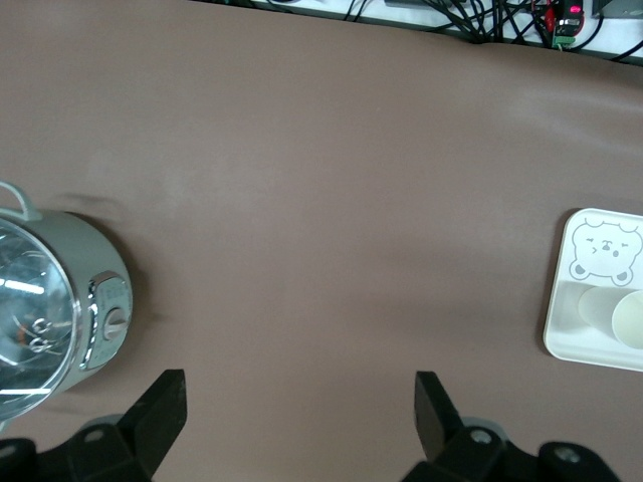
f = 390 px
> Given the cup near <628, 319> and the point at <92, 154>, return the one closer to the camera.
cup near <628, 319>
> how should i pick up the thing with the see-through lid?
hold it level, by its handles
> How far is the tray near <606, 255> from me, looking through this camera in cm?
55.6
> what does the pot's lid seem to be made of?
it looks like clear glass.
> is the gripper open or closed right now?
open, fingers wide apart
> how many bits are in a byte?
eight bits
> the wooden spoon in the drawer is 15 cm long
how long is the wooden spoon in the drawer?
15 cm
